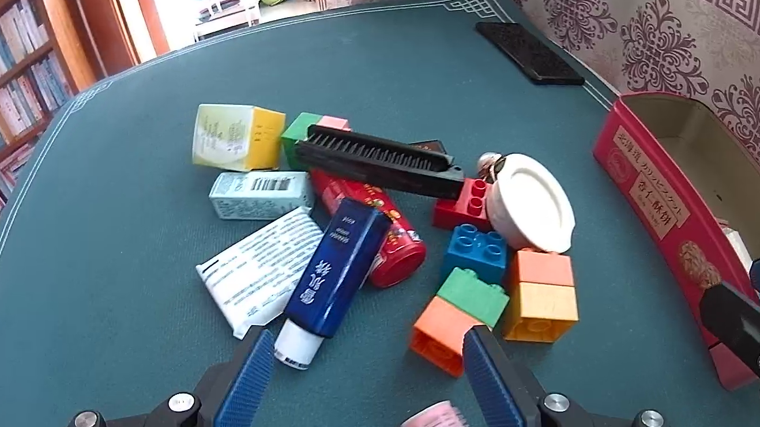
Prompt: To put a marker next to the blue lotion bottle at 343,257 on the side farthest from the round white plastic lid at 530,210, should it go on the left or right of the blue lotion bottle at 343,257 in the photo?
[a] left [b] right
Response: a

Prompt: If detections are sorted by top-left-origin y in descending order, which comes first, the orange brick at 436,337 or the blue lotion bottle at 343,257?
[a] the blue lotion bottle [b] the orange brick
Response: b

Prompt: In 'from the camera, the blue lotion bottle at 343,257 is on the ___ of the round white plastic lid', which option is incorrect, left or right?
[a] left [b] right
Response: b

